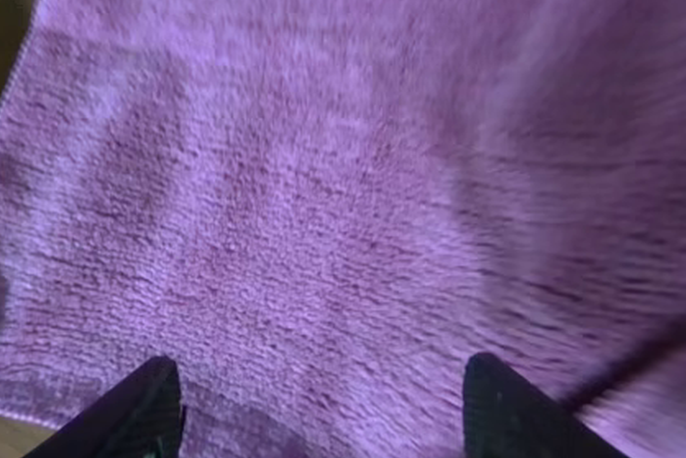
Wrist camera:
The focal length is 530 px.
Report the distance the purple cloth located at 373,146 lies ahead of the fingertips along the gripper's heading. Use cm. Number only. 8.4
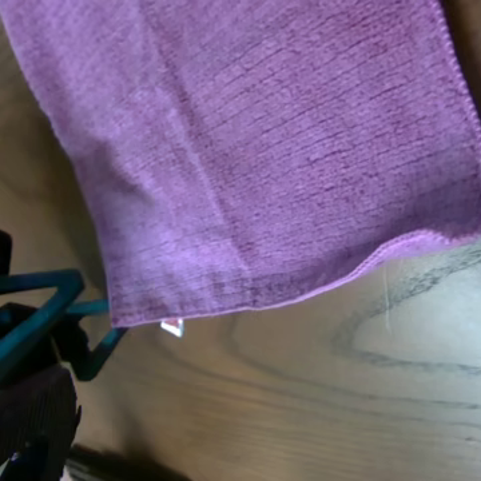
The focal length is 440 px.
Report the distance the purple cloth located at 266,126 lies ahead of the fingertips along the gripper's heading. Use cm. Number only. 14.8
